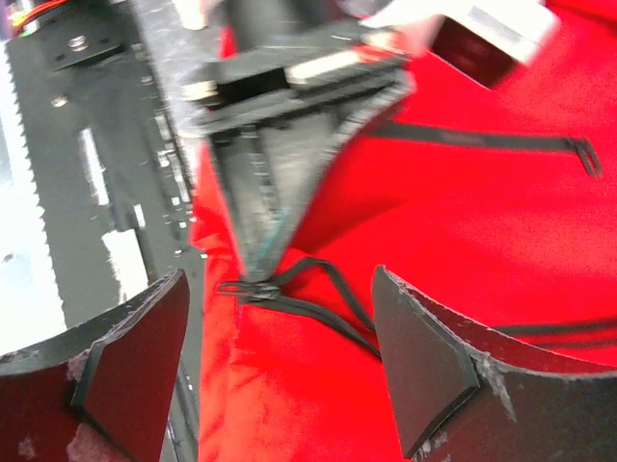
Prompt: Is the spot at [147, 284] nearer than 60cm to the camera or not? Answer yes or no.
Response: yes

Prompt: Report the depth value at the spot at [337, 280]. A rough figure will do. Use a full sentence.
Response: The camera sees the spot at [337, 280] at a depth of 22cm.

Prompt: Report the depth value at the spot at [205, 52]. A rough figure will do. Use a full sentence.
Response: The distance between the camera and the spot at [205, 52] comes out to 35cm.

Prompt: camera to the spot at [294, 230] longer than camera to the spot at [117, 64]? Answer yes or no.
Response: no

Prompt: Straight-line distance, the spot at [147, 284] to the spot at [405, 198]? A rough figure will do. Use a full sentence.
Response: Going straight from the spot at [147, 284] to the spot at [405, 198] covers 20cm.

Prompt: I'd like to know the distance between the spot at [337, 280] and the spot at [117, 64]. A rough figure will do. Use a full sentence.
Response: Taking depth into account, the spot at [337, 280] and the spot at [117, 64] are 28cm apart.

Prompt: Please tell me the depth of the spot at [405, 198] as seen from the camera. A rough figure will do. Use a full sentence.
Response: The picture puts the spot at [405, 198] at a depth of 29cm.

